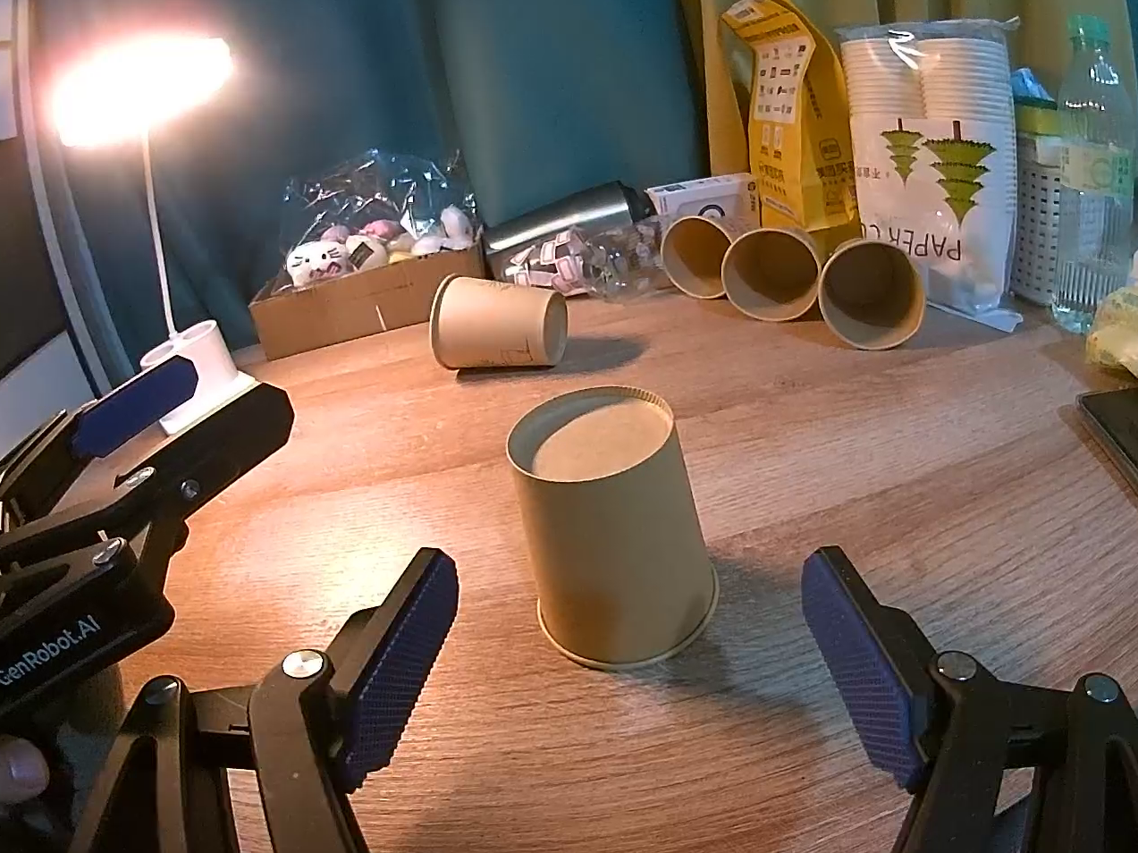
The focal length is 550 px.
The tan paper cup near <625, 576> is fixed in place; which horizontal direction should the cardboard box near <357, 305> be shifted to reach it?
Options: left | right
Answer: right
Given the cardboard box near <357, 305>, is the tan paper cup down or up from it in the picture?
Options: down | up
Answer: down
When the cardboard box near <357, 305> is moved over to the tan paper cup, does it end up farther from the camera or closer to it?
Options: closer | farther
Answer: closer
